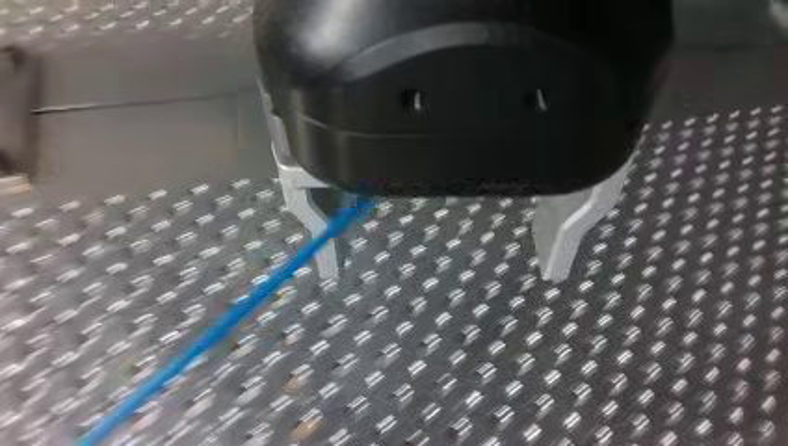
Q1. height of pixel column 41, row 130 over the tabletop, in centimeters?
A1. Its height is 0.0 centimeters.

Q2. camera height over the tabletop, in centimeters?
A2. The camera is at 23.6 centimeters.

